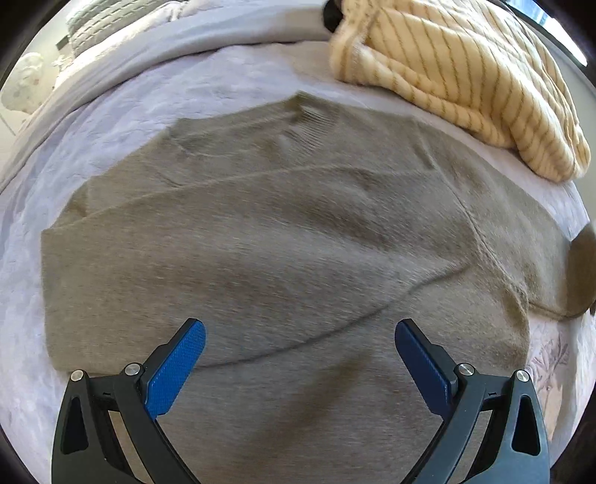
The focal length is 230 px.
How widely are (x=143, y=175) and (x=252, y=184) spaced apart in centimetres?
10.4

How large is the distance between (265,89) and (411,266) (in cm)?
22.3

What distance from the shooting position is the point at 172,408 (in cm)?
10.9

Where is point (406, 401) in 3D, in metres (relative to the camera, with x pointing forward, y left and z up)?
(0.110, -0.068, -0.093)

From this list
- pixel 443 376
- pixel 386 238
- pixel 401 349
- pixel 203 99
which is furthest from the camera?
pixel 203 99

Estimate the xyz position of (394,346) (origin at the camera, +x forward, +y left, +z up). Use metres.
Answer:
(0.123, -0.058, -0.056)

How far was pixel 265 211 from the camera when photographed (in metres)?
0.15

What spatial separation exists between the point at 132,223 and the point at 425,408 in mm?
248

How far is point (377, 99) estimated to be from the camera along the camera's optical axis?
0.632 ft

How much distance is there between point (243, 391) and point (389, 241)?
0.13 meters

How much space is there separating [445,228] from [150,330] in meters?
0.22

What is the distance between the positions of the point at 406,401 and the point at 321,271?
10.2cm

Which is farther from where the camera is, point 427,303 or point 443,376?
point 427,303

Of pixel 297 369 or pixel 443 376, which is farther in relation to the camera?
pixel 297 369

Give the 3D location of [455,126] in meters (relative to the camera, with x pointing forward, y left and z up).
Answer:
(0.189, -0.181, 0.146)

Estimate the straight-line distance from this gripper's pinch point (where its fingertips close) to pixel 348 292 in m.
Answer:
0.03

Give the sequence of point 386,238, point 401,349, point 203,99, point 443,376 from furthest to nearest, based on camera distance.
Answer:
point 203,99 > point 386,238 > point 401,349 > point 443,376

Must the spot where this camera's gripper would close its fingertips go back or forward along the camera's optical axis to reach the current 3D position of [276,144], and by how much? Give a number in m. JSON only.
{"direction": "forward", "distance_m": 0.036}

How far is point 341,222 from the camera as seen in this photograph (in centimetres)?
14.5

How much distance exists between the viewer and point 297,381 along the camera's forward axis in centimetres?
11.8

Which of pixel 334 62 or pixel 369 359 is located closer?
pixel 369 359

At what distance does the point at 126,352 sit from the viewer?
0.12 metres

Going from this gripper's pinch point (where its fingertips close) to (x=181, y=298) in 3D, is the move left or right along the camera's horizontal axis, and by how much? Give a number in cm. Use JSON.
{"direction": "left", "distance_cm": 7.2}

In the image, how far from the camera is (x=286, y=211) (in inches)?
5.82

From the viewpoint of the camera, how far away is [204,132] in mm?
174

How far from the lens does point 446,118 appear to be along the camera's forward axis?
0.615 ft

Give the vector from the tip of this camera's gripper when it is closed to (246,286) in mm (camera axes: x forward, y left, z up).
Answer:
(1, 30, 15)
